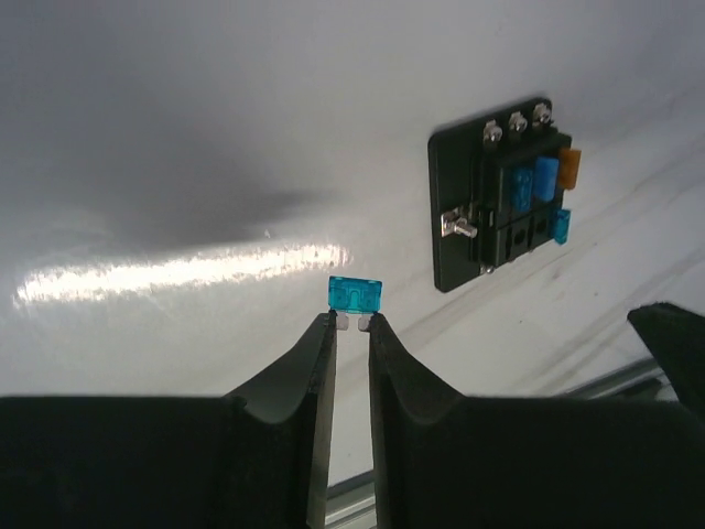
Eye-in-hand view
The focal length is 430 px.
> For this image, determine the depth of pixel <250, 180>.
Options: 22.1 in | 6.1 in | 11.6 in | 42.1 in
6.1 in
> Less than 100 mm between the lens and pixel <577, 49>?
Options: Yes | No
No
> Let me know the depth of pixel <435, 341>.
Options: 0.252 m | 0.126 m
0.252 m
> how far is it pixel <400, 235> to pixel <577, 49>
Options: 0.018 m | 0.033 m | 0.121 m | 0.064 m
0.121 m
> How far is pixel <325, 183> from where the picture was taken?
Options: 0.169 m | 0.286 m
0.169 m
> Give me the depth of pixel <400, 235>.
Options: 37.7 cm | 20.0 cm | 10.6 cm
20.0 cm
